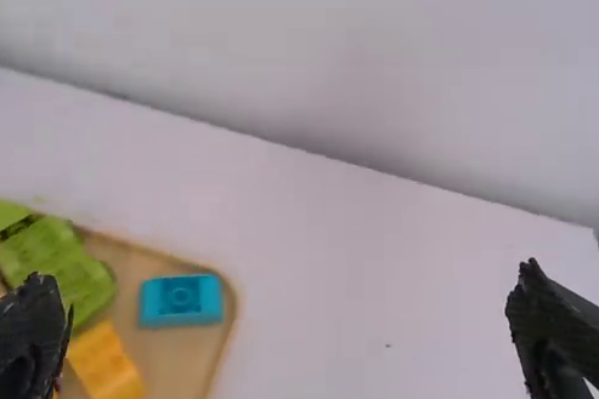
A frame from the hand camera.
Question: Determine whether the blue block @ column 180, row 298 is wider than 60 mm. Return a boolean.
Answer: False

Question: I'd like the distance from the camera to the yellow block @ column 106, row 368.
Answer: 313 mm.

Question: Tell me how long the blue block @ column 180, row 298 is, end to end.
Answer: 61 mm.

Question: Estimate the true distance between the yellow block @ column 106, row 368 and the blue block @ column 180, row 298.
Answer: 67 mm.

